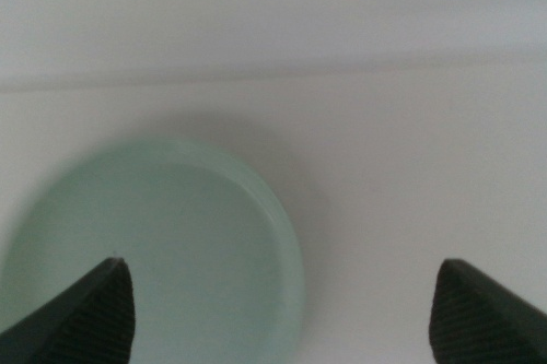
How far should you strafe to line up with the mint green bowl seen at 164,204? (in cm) 6.3 cm to the left.
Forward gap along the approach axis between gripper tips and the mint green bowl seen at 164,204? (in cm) 18.1 cm.
